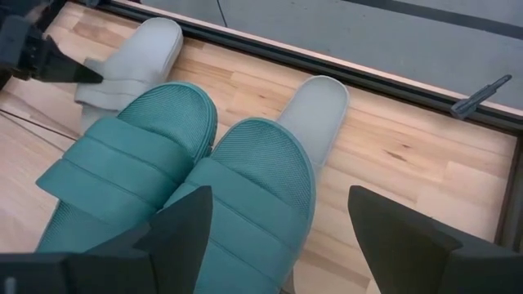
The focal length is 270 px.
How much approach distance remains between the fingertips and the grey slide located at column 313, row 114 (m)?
Approximately 0.274 meters.

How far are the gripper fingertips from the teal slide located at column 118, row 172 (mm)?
About 141 millimeters straight-line.

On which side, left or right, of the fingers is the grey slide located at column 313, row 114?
Right, I think.

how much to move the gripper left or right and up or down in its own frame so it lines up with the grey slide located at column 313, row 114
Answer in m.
Aligning the claw with the grey slide located at column 313, row 114 in the gripper frame takes 0.064 meters right and 0.031 meters down.

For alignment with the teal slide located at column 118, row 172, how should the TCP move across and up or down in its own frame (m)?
Move the gripper 0.114 meters left and 0.028 meters down.

